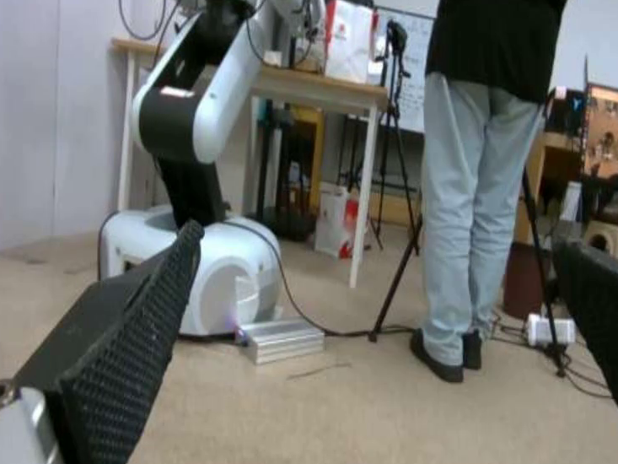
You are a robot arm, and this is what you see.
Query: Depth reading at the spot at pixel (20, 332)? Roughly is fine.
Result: About 4 ft.
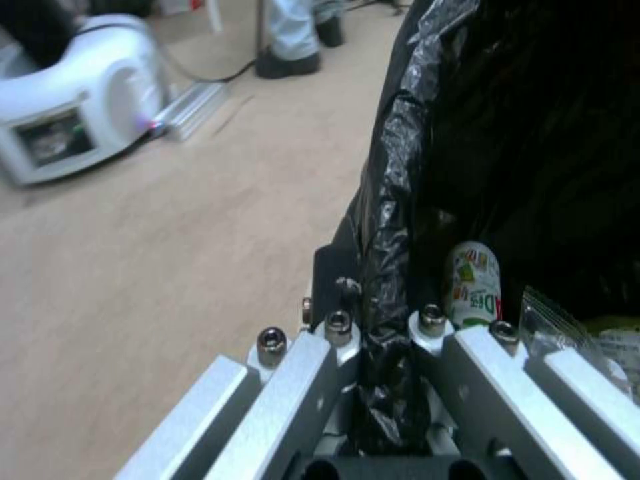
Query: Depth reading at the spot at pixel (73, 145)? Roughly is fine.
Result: About 3 ft.
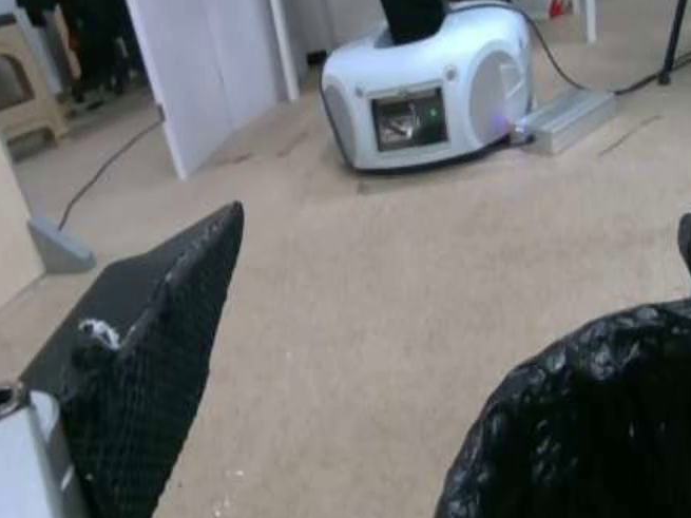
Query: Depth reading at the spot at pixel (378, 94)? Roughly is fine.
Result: About 4 ft.
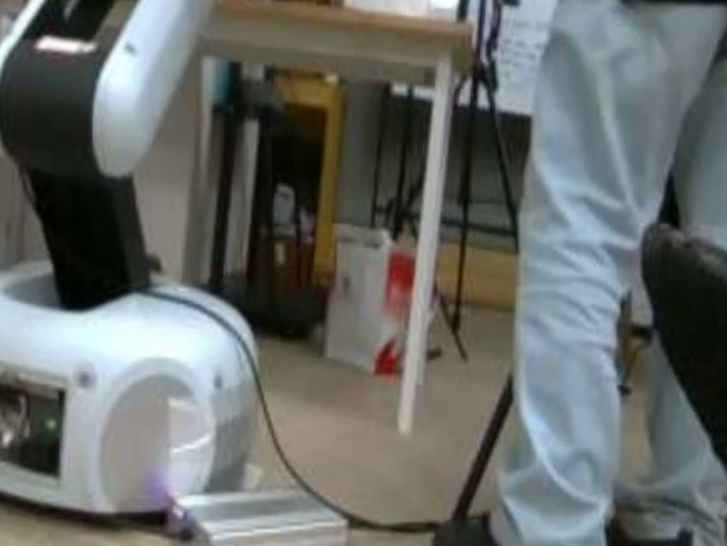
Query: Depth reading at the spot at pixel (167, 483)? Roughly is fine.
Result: About 4 ft.
